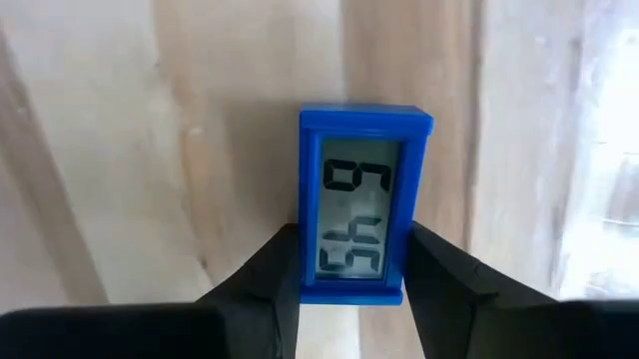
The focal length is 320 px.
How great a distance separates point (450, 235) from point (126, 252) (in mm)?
120

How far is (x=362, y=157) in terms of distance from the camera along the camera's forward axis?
0.286 ft

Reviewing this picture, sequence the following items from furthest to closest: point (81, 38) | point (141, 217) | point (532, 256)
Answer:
point (532, 256) → point (141, 217) → point (81, 38)

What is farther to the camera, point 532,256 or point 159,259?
point 532,256

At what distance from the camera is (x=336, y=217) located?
9.3 centimetres

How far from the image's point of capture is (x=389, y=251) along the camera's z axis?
0.308ft

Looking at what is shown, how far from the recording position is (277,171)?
10.8cm

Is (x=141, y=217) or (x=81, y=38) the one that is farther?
(x=141, y=217)

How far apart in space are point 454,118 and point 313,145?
0.184 ft

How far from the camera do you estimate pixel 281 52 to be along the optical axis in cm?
9.5

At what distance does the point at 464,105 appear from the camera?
0.11 metres

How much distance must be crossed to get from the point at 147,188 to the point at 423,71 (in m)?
0.10

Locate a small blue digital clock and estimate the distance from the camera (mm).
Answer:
(366, 203), 91 mm

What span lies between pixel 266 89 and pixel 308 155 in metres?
0.03

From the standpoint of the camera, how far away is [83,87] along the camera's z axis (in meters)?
0.09

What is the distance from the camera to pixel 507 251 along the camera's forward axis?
0.14 metres

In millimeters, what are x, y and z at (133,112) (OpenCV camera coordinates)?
(-57, -20, 95)

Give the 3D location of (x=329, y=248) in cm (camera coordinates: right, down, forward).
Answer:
(0.1, 2.1, 9.6)
